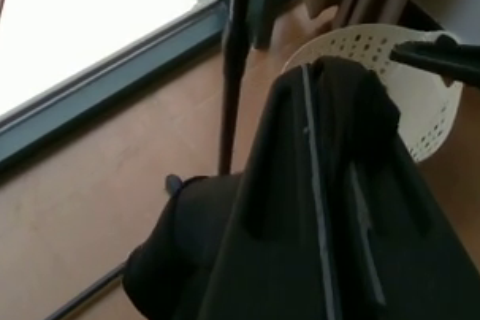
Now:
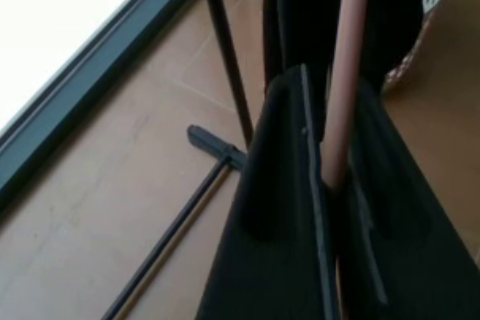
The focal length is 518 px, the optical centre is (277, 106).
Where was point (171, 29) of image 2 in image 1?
[187, 71]
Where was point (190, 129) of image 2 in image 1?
[170, 177]
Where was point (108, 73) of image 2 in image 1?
[115, 95]
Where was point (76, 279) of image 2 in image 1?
[18, 284]
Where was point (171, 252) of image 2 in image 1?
[113, 289]
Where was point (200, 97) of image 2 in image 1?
[189, 148]
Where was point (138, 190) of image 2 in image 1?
[103, 218]
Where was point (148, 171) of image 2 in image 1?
[118, 203]
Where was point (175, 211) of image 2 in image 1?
[129, 250]
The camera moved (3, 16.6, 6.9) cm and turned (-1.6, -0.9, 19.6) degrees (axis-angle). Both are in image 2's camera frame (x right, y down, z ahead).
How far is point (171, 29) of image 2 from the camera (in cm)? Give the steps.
Same point in image 1: (187, 71)
Lens distortion: small
With the camera's turn undone = (187, 71) rotated by (1.6, 0.9, -19.6) degrees = (186, 88)
Shift in y = 88 - 29 = 59 px
Pixels from centre = 88 - 106 = -18 px
Depth = (focal length * move down - pixels from centre * move ahead) / shift = (518 * 16.6 - (-18) * 6.9) / 59 = (8598.8 - (-124.2)) / 59 = 8723 / 59 = 147.8 cm
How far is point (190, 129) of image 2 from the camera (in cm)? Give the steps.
Same point in image 1: (170, 177)
Lens distortion: small
With the camera's turn undone = (170, 177) rotated by (1.6, 0.9, -19.6) degrees = (206, 193)
Shift in y = 193 - 129 = 64 px
Pixels from centre = 193 - 106 = 87 px
Depth = (focal length * move down - pixels from centre * move ahead) / shift = (518 * 16.6 - 87 * 6.9) / 64 = (8598.8 - 600.3) / 64 = 7998.5 / 64 = 125.0 cm
